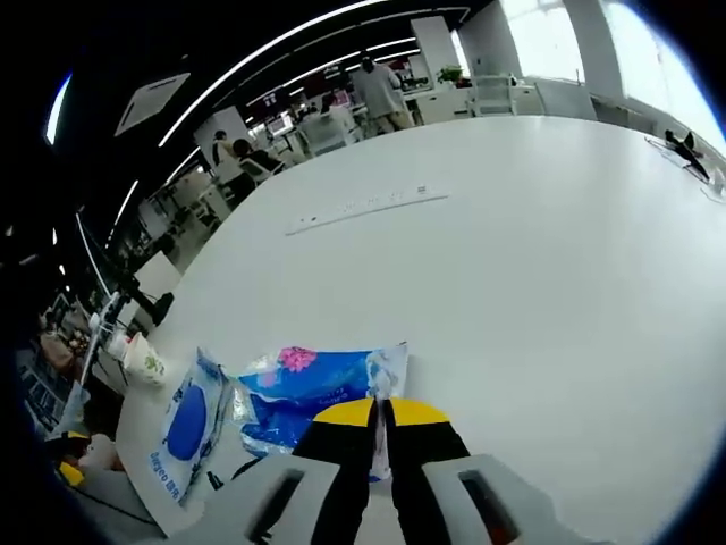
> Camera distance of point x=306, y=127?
About 2245mm from the camera.
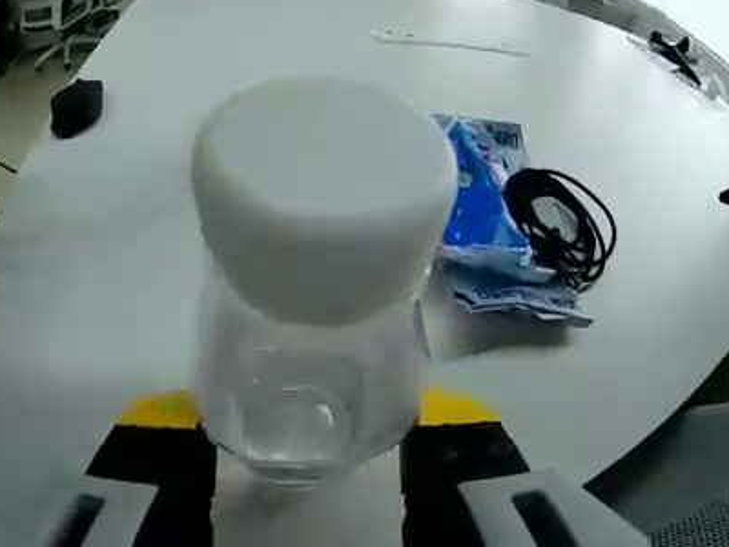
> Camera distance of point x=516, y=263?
About 220mm from the camera.
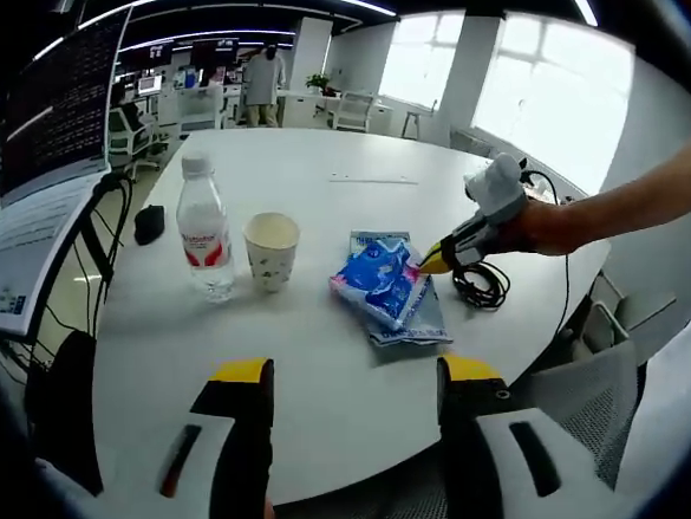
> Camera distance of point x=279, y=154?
About 705mm from the camera.
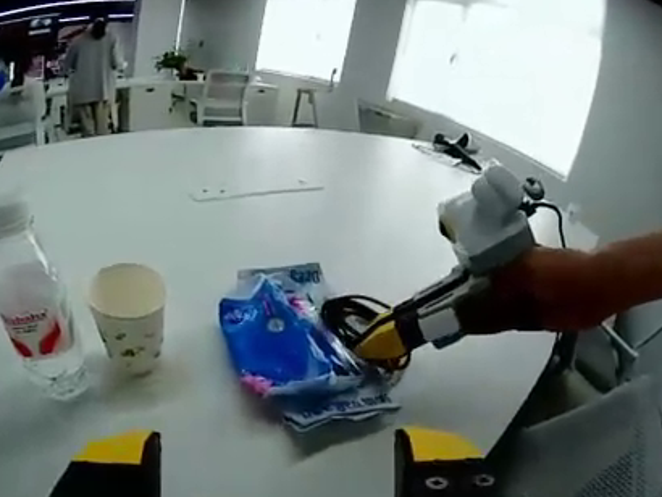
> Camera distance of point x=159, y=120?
About 2851mm from the camera.
